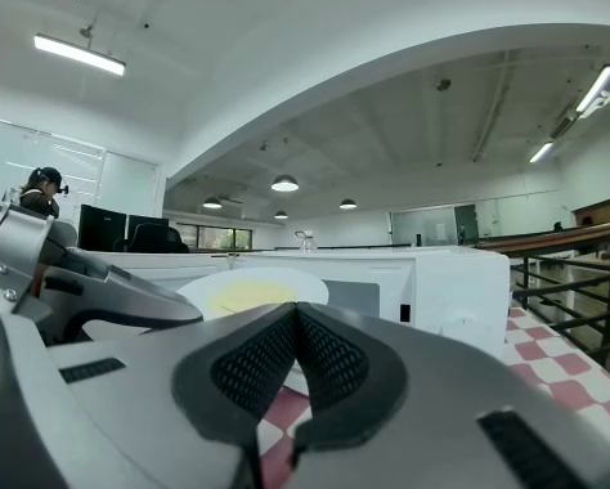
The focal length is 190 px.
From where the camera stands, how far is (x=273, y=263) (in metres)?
0.333

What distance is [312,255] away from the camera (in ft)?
0.982

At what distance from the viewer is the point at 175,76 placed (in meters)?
1.998

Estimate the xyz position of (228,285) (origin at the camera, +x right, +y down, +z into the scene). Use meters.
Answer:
(-0.084, 0.047, 0.209)

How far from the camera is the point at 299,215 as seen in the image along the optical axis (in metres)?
5.710

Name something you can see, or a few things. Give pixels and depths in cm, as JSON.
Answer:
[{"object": "plate", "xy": [250, 291], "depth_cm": 20.2}]

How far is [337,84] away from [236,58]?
1.913m

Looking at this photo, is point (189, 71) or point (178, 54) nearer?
point (178, 54)

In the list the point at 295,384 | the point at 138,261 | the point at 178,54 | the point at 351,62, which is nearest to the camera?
the point at 138,261

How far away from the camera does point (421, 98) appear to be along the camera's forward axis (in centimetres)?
229.4

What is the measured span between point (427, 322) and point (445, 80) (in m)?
2.773

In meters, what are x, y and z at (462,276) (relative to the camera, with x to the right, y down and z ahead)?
(0.155, 0.036, 0.165)

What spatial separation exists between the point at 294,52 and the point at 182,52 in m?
1.917

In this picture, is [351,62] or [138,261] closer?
[138,261]

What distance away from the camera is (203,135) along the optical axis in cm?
208.7

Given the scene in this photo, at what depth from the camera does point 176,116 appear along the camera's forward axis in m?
2.632

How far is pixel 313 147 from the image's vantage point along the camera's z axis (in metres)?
3.854

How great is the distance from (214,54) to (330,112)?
2.049 metres
